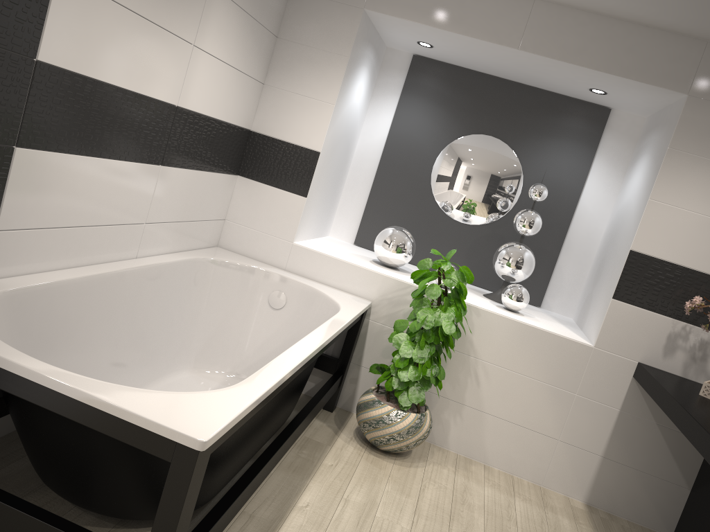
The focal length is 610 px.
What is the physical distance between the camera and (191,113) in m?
2.92

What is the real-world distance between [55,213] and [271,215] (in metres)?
1.55

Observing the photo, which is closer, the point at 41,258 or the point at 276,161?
the point at 41,258

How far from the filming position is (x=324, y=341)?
250 cm

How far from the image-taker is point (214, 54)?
2.95m

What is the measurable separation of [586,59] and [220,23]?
189 cm

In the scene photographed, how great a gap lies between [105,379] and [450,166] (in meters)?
2.58

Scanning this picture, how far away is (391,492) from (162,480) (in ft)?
4.28

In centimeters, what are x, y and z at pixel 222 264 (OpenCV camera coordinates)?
(-74, 11, 343)

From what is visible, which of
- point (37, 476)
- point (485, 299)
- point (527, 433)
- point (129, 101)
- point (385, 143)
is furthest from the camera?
point (385, 143)

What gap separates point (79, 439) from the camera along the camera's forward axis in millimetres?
1718

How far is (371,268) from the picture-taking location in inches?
142

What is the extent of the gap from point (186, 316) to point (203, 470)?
186cm

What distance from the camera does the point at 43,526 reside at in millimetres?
1565

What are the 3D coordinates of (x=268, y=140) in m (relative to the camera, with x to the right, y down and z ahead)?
(-0.51, -0.63, 3.64)

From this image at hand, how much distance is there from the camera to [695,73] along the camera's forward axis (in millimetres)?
3149

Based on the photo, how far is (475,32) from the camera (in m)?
3.36

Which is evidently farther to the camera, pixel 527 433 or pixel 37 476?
pixel 527 433

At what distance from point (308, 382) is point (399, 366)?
75 centimetres

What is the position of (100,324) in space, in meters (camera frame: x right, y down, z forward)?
(-1.05, 0.33, 2.55)

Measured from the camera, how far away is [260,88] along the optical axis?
3593 mm

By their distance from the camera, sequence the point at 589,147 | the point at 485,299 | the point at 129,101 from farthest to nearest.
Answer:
the point at 589,147 > the point at 485,299 > the point at 129,101
